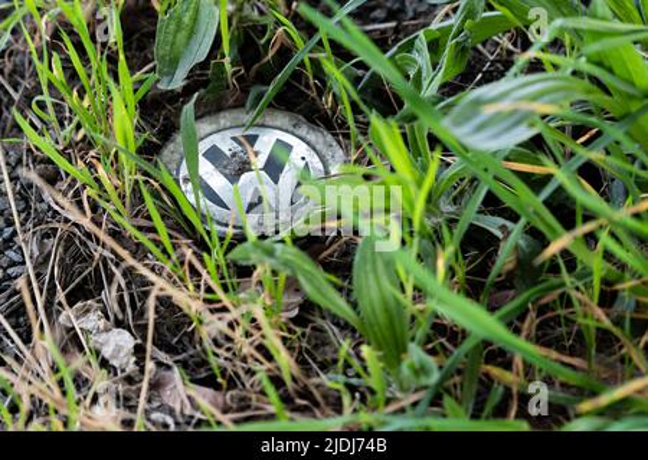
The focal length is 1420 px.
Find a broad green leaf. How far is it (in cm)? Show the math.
Location: (380, 302)
Edges: (365, 239), (395, 368)
Size in the image = sqrt((395 - 365)^2 + (368 - 239)^2) = 132 px
True size: about 4.1 cm
Depth = focal length * true size / size in the image = 1420 * 4.1 / 132 = 44.1 cm
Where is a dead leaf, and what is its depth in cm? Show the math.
Location: (185, 394)
Edges: (151, 381), (223, 407)
Size in the image = sqrt((223 - 151)^2 + (407 - 381)^2) = 77 px
True size: about 2.5 cm
Depth = focal length * true size / size in the image = 1420 * 2.5 / 77 = 46.1 cm
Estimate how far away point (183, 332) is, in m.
0.495
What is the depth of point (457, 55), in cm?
50.6
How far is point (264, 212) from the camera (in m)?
0.522
